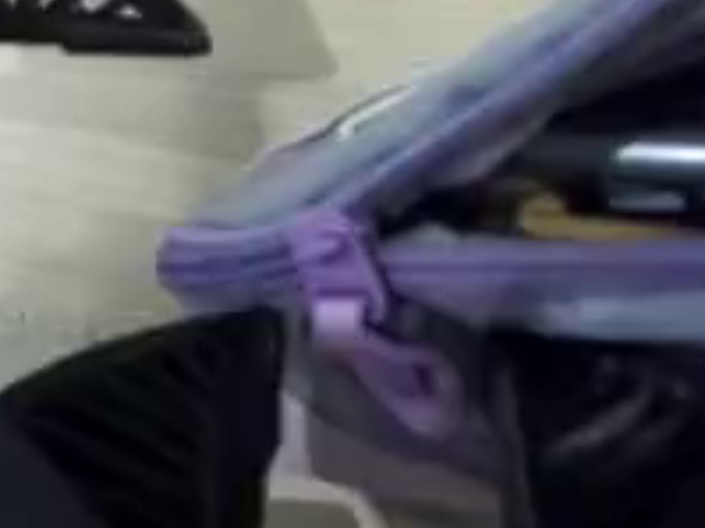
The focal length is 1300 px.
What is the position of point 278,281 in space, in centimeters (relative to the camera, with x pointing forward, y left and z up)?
(20.5, 1.2, -0.3)

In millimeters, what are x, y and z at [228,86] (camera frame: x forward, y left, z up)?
(296, 28, 41)

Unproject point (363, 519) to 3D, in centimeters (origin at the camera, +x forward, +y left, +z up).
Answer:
(28.4, -0.2, -5.6)

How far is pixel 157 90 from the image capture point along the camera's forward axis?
11.95 inches

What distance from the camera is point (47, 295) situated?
315 mm

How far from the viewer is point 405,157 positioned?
201mm

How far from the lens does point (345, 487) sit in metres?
0.28

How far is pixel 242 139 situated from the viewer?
29.5cm

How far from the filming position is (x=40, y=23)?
231 mm

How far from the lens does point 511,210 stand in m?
0.23

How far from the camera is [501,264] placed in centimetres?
19.3

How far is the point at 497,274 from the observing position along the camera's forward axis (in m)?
0.19
